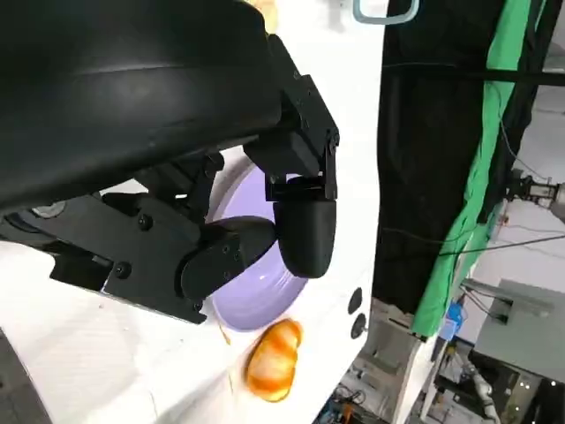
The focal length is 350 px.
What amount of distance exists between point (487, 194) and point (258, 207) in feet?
3.149

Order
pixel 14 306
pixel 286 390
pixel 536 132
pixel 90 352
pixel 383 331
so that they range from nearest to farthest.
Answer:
1. pixel 14 306
2. pixel 90 352
3. pixel 286 390
4. pixel 536 132
5. pixel 383 331

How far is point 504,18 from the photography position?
0.687 meters

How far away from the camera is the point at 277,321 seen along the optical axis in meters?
0.459

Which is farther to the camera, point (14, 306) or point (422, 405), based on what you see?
point (422, 405)

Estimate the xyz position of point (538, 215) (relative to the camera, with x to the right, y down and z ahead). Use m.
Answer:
(1.214, 0.012, 1.658)

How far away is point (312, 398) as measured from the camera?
2.076 feet

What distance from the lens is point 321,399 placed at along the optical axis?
26.40 inches

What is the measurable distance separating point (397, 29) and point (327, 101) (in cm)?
51.2

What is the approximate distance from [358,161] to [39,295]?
0.434 m

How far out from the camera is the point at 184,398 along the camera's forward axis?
0.347 metres

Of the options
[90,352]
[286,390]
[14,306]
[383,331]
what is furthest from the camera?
[383,331]

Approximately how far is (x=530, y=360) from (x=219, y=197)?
4.029ft

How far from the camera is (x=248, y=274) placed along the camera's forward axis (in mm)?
370

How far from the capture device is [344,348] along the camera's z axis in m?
0.703

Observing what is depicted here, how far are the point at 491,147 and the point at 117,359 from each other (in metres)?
0.944

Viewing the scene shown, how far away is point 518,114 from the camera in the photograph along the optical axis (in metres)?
0.973

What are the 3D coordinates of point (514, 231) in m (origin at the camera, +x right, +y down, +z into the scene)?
(1.155, 0.094, 1.751)

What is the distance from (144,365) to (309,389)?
394 millimetres

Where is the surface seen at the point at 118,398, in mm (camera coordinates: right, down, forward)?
(-137, 152, 280)

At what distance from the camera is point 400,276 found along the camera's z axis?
39.74 inches

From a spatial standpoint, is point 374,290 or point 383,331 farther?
point 383,331

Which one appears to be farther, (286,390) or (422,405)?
(422,405)
